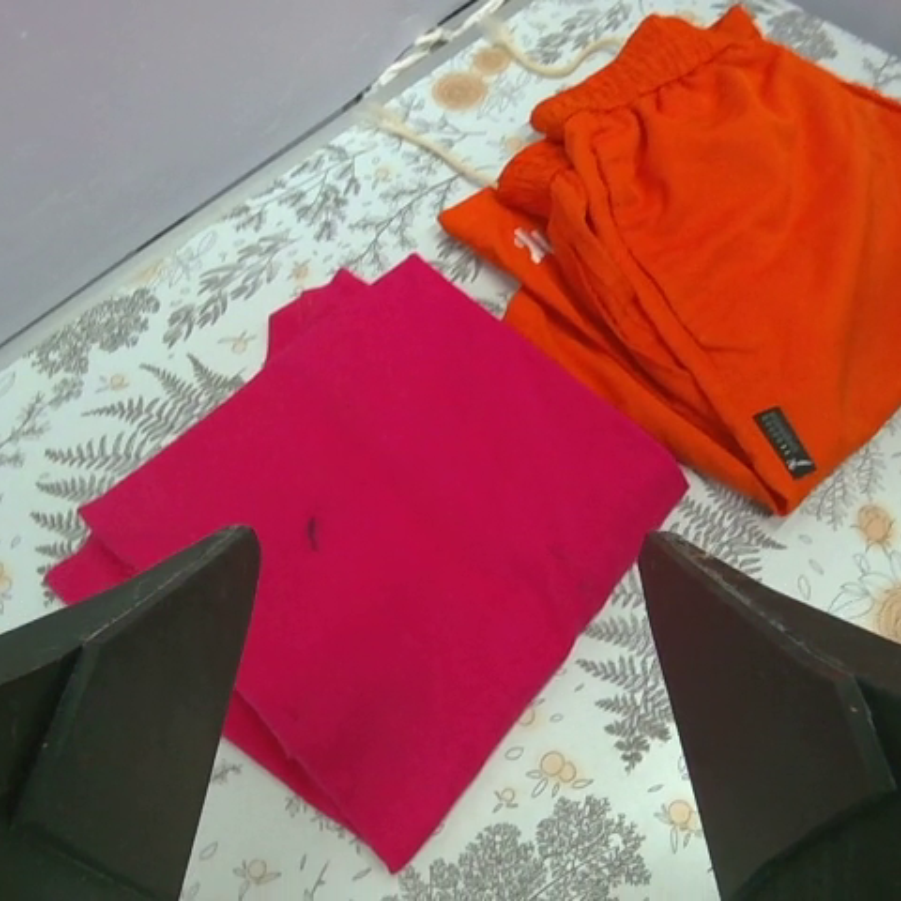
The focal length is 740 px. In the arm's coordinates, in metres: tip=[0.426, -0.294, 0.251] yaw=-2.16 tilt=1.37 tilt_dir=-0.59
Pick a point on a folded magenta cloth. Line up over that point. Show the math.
Folded magenta cloth: pixel (395, 507)
Where the gripper would land: (453, 713)
Offset right in the picture ≈ -0.030 m
Offset up in the picture ≈ 0.099 m
Picture right, in the arm's axes = (cos(yaw), sin(yaw)) = (cos(-2.16), sin(-2.16)) = (-0.556, -0.831)
Picture up, in the arm's axes = (-sin(yaw), cos(yaw)) = (0.831, -0.556)
Move = offset right · picture right + offset up · picture up = -0.030 · (-0.556, -0.831) + 0.099 · (0.831, -0.556) = (0.099, -0.030) m
New position = tip + move = (0.426, -0.294) + (0.099, -0.030) = (0.525, -0.324) m
Distance to move = √(0.099² + (-0.030)²) = 0.103 m
Lined up to begin with (within 0.02 m)? 0.103 ≥ 0.02, so no
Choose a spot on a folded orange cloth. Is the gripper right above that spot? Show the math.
Folded orange cloth: pixel (770, 226)
Where the gripper would land: (453, 713)
Offset right in the picture ≈ 0.182 m
Offset up in the picture ≈ 0.262 m
Picture right, in the arm's axes = (cos(yaw), sin(yaw)) = (cos(-2.16), sin(-2.16)) = (-0.556, -0.831)
Picture up, in the arm's axes = (-sin(yaw), cos(yaw)) = (0.831, -0.556)
Move = offset right · picture right + offset up · picture up = 0.182 · (-0.556, -0.831) + 0.262 · (0.831, -0.556) = (0.117, -0.297) m
New position = tip + move = (0.426, -0.294) + (0.117, -0.297) = (0.543, -0.591) m
Distance to move = √(0.117² + (-0.297)²) = 0.319 m
Lined up (within 0.02 m)? 0.319 ≥ 0.02, so no
